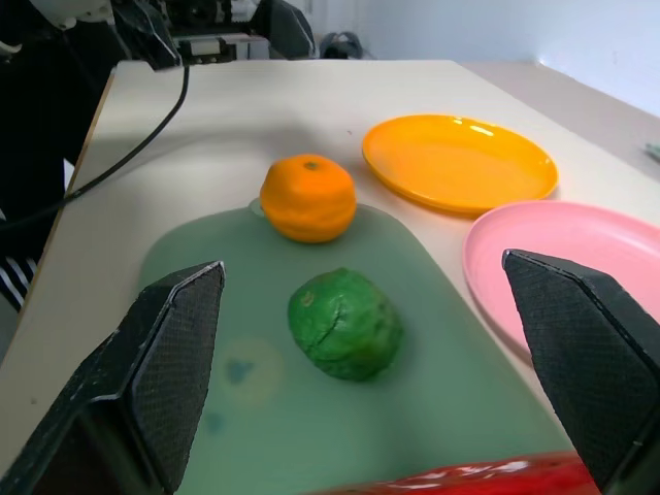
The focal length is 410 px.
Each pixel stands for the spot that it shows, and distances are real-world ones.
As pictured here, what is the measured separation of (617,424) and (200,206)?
355 mm

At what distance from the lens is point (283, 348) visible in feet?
0.86

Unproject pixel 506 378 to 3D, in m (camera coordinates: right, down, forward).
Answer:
(0.114, 0.083, 0.253)

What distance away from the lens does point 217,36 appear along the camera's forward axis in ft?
0.89

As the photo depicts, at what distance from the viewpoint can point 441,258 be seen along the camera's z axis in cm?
33.7

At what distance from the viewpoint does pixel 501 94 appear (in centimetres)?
68.9

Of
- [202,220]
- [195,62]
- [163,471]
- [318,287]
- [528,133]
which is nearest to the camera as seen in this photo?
[163,471]

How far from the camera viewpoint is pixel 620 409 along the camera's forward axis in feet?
0.21

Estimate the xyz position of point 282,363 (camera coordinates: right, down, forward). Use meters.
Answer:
(-0.027, 0.072, 0.252)

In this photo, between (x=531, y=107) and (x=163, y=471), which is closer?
(x=163, y=471)

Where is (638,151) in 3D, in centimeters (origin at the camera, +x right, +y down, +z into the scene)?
(41.9, -12.9, 53.7)

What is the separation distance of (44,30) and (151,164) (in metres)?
0.16

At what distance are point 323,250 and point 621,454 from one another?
0.923 feet

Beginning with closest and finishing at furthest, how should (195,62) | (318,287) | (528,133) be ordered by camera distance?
1. (318,287)
2. (195,62)
3. (528,133)

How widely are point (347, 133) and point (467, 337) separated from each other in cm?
32.1

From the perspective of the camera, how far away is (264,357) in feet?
0.83

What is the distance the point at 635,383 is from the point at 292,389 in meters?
0.20

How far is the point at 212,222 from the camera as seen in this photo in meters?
0.35

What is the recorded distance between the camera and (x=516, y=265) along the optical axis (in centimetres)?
9.8

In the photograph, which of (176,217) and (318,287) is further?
(176,217)

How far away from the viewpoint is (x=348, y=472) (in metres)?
0.20

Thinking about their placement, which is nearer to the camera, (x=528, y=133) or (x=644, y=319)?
(x=644, y=319)

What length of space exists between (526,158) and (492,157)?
1.47 inches
